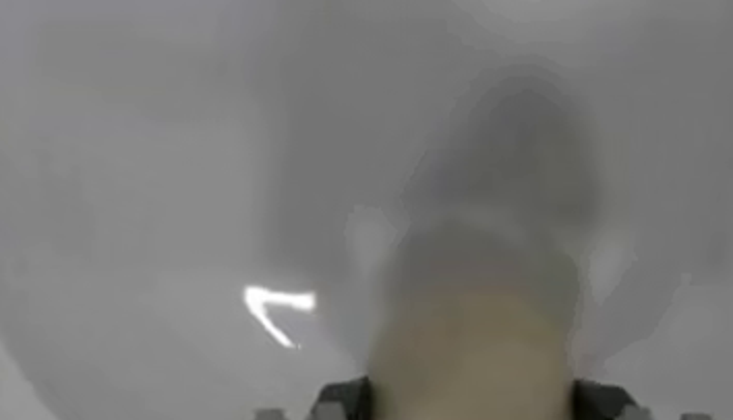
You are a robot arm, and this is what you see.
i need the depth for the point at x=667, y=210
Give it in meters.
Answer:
0.227 meters
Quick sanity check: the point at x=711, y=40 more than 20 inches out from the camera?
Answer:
no
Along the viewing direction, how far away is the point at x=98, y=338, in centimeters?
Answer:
23.9 centimeters
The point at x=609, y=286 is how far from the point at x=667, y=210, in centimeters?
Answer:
3.3 centimeters
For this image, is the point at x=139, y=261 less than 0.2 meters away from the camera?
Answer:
no
